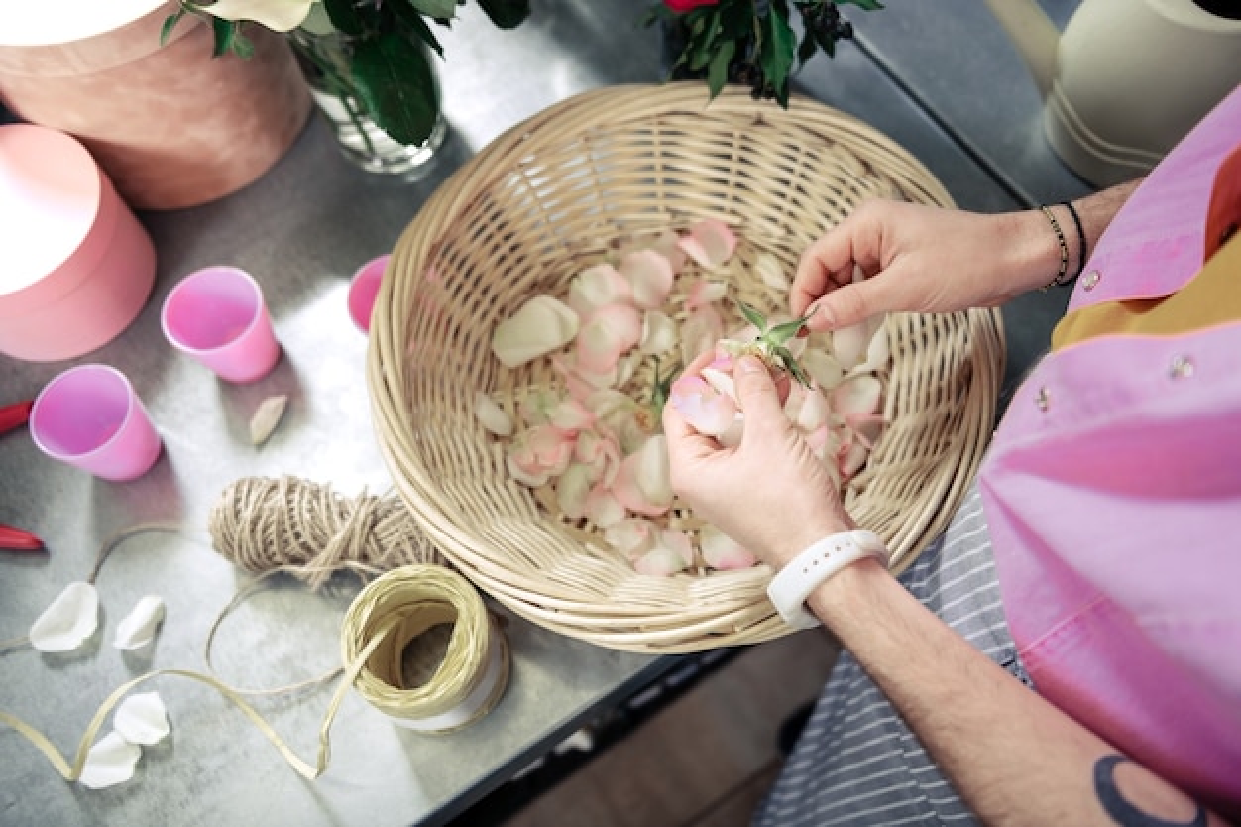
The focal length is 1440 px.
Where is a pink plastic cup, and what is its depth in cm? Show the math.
Pixel: (96, 423)
Opposite edges: (40, 391), (155, 459)
Apparent size = √((155 - 40)² + (459 - 391)²) = 134 px
True size ≈ 9.3 cm
Distance from the camera = focal length · true size / apparent size = 1440 · 9.3 / 134 = 99.9 cm
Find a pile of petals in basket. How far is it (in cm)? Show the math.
Pixel: (651, 344)
Opposite edges: (484, 427), (885, 344)
Apparent size = √((885 - 484)² + (427 - 344)²) = 409 px
True size ≈ 29.9 cm
Distance from the camera = focal length · true size / apparent size = 1440 · 29.9 / 409 = 105.3 cm
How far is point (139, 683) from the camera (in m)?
0.96
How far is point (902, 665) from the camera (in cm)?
77.9
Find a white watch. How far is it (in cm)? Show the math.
Pixel: (819, 572)
Opposite edges: (776, 605), (873, 532)
Apparent size = √((873 - 776)² + (605 - 532)²) = 121 px
True size ≈ 6.8 cm
Distance from the camera = focal length · true size / apparent size = 1440 · 6.8 / 121 = 80.9 cm
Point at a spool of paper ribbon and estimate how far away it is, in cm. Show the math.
Pixel: (413, 623)
Opposite edges: (367, 586), (484, 712)
Apparent size = √((484 - 367)² + (712 - 586)²) = 172 px
True size ≈ 10.8 cm
Distance from the camera = focal length · true size / apparent size = 1440 · 10.8 / 172 = 90.4 cm
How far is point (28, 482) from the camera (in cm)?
103.5
